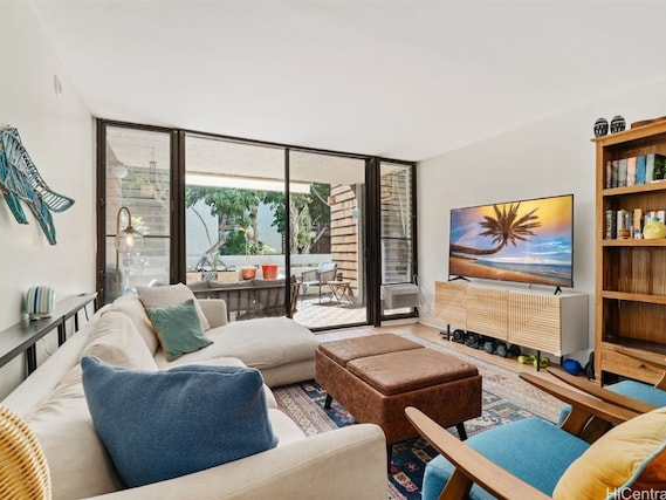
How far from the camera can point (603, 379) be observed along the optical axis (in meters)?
2.67

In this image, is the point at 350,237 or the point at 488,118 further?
the point at 350,237

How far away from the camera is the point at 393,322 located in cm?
492

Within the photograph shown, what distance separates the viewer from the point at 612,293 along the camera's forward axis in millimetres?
2659

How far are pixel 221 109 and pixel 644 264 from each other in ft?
12.7

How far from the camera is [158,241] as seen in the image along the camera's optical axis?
142 inches

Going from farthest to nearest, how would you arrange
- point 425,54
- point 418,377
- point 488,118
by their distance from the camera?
point 488,118
point 425,54
point 418,377

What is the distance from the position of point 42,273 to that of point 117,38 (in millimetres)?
1516

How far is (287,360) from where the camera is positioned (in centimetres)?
264

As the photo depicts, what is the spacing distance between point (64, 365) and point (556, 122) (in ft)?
13.9

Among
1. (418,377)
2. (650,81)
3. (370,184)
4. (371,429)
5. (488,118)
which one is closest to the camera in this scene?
(371,429)

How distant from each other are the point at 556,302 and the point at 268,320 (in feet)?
8.65

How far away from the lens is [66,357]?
137 cm

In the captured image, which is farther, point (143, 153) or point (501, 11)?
point (143, 153)

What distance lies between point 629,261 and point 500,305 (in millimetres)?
1090

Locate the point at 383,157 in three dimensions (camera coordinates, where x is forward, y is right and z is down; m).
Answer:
(4.87, 0.74, -1.37)

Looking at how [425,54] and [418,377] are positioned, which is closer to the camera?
[418,377]

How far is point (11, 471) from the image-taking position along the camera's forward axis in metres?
0.44

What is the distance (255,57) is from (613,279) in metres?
3.35

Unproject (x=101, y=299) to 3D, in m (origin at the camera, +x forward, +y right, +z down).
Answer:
(3.35, -2.41, 0.51)

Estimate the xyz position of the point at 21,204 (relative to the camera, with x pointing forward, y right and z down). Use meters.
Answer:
(1.56, -1.52, -0.22)

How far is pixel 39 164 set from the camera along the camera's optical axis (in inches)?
72.1

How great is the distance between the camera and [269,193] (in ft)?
15.5
